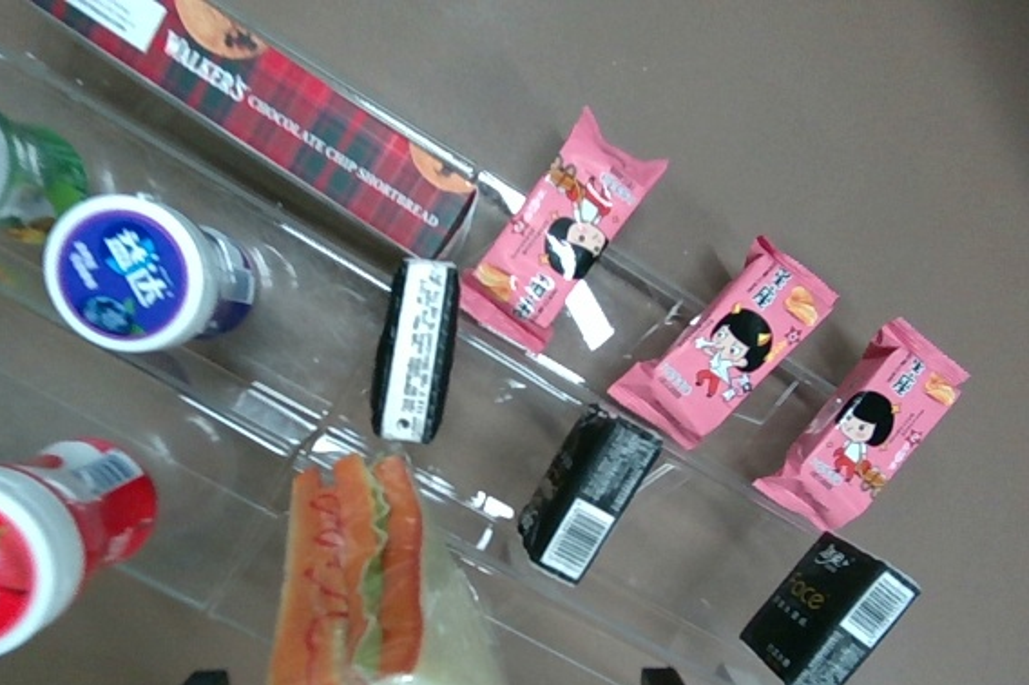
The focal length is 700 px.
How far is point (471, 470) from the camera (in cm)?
43.3
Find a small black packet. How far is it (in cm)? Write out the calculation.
Pixel: (843, 598)
Opposite edges: (779, 674), (875, 558)
Size in pixels = √((875 − 779)² + (674 − 558)²) = 151 px
Physical size ≈ 6.9 cm
Distance from the camera = focal length × physical size ÷ size in pixels = 700 × 6.9 ÷ 151 = 32.0 cm
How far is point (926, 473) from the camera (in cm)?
46.2
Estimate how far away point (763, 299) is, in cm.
36.6
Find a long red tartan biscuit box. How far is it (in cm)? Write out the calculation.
Pixel: (191, 49)
Opposite edges: (232, 136), (285, 57)
Size in pixels = √((285 − 232)² + (136 − 57)²) = 95 px
Physical size ≈ 4.0 cm
Distance from the camera = focal length × physical size ÷ size in pixels = 700 × 4.0 ÷ 95 = 29.5 cm
